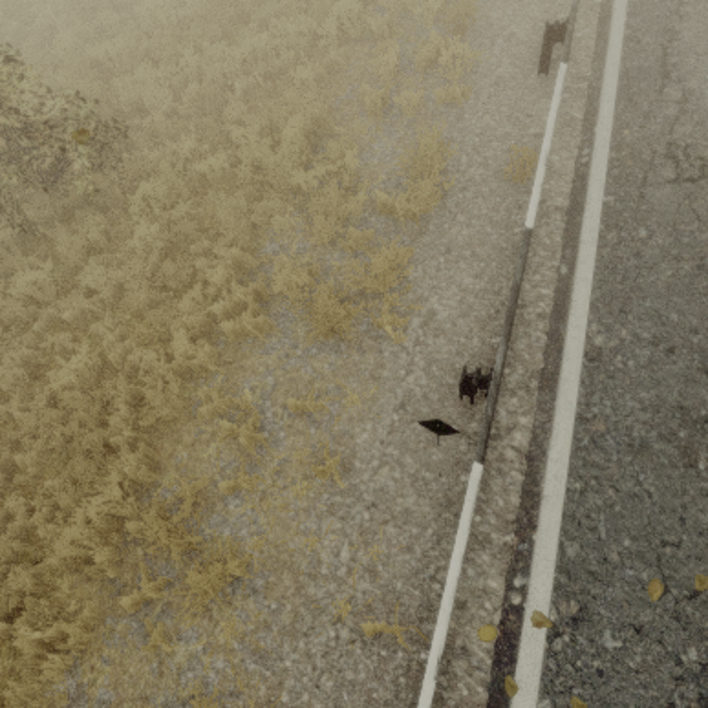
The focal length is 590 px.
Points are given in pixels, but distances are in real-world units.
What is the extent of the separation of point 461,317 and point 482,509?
79.0 inches

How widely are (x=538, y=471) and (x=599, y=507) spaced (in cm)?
53

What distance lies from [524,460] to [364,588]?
72.2 inches

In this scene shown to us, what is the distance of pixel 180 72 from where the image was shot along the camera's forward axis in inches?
357

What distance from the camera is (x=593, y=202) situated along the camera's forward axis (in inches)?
268

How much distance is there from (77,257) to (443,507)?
5.54 m

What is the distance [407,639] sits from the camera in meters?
5.20

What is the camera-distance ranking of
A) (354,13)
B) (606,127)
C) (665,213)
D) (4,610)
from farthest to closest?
(354,13)
(606,127)
(665,213)
(4,610)

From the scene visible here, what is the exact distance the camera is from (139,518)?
235 inches

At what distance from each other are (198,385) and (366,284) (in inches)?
87.4

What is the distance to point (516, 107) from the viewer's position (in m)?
7.87

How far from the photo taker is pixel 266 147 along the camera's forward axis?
25.5 feet

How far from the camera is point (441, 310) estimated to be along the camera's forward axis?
6575 mm

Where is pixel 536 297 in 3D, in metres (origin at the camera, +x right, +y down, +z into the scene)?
(1.91, -0.64, 6.47)

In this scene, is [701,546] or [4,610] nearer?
[701,546]

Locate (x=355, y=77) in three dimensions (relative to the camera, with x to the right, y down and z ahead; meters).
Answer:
(0.02, -4.28, 8.67)

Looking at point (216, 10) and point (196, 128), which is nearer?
point (196, 128)

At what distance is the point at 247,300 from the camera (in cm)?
663

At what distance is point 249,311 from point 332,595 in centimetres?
298

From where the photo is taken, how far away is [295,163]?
7.18 meters

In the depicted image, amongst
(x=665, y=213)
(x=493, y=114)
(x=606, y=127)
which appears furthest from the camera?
(x=493, y=114)

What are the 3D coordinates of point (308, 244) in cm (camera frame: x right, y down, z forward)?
(-60, -140, 724)

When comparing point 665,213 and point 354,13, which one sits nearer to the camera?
point 665,213
